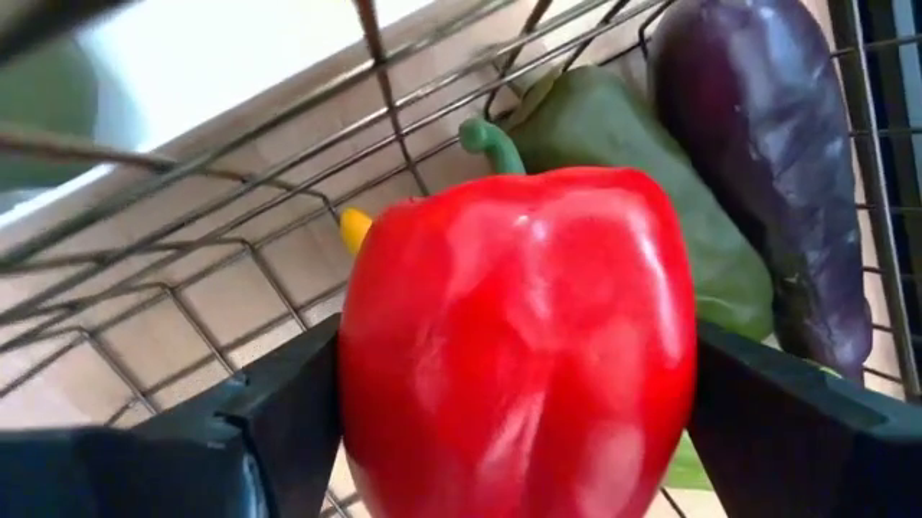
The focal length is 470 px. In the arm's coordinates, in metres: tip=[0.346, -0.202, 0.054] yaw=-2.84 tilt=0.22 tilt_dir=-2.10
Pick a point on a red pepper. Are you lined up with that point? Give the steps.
Red pepper: at (520, 346)
Going straight down, the gripper lands at: (503, 339)
Gap right in the image: about -0.008 m, ignoring height (the point only appears right of the landing spot because of the viewpoint)
Gap up in the image: about 0.013 m
Image right, in the arm's axes = (cos(yaw), sin(yaw)) = (cos(-2.84), sin(-2.84)) = (-0.955, -0.297)
Image up, in the arm's axes = (-sin(yaw), cos(yaw)) = (0.297, -0.955)
Move = gap right * image right + gap up * image up = -0.008 * (-0.955, -0.297) + 0.013 * (0.297, -0.955) = (0.012, -0.010) m
New position = tip + move = (0.346, -0.202) + (0.012, -0.010) = (0.358, -0.212) m
Length of the move = sqrt(0.012^2 + (-0.010)^2) = 0.016 m
Lined up (within 0.02 m)? 0.016 < 0.02, so yes
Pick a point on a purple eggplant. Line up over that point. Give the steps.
Purple eggplant: at (780, 158)
Going straight down, the gripper lands at: (503, 339)
Gap right in the image: about 0.082 m
Gap up in the image: about 0.042 m
Image right, in the arm's axes = (cos(yaw), sin(yaw)) = (cos(-2.84), sin(-2.84)) = (-0.955, -0.297)
Image up, in the arm's axes = (-sin(yaw), cos(yaw)) = (0.297, -0.955)
Move = gap right * image right + gap up * image up = 0.082 * (-0.955, -0.297) + 0.042 * (0.297, -0.955) = (-0.066, -0.064) m
New position = tip + move = (0.346, -0.202) + (-0.066, -0.064) = (0.280, -0.266) m
Length of the move = sqrt((-0.066)^2 + (-0.064)^2) = 0.092 m
Lined up already (within 0.02 m)? 0.092 >= 0.02, so no
